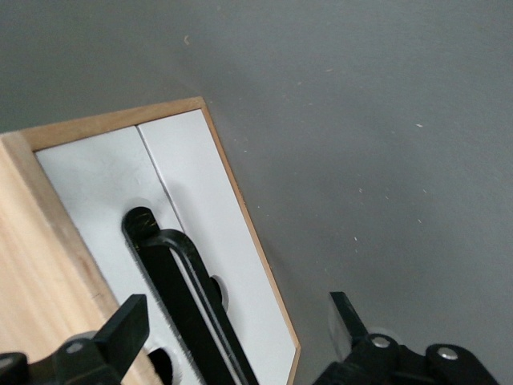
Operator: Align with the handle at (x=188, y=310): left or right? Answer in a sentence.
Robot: To line up with the handle at (x=188, y=310), the gripper must shift left.
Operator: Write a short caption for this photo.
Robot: Robot gripper above a wood-edged cabinet
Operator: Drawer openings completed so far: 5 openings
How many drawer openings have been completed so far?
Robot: So far, 5 openings have been completed.
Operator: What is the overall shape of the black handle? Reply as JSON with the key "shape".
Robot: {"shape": "long bar"}
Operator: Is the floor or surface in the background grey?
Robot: Yes, it's grey.
